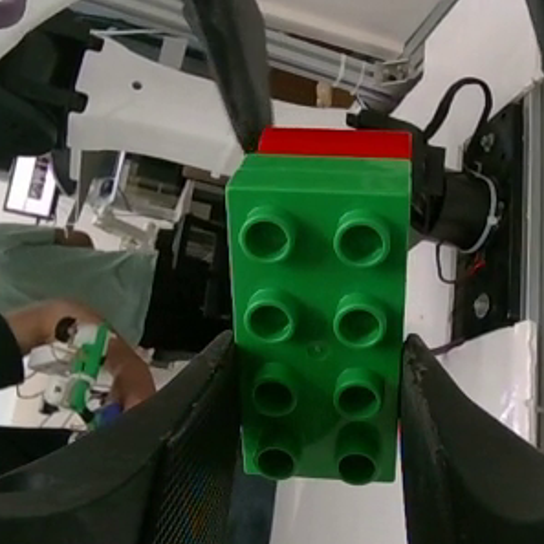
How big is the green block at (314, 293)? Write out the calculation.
Actual size: about 6.3 cm
Opposite edges: (307, 477), (320, 158)
Size in the image = sqrt((320 - 307)^2 + (477 - 158)^2) = 319 px
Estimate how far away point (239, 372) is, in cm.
13.2
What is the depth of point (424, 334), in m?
0.688
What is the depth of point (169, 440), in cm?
8.8
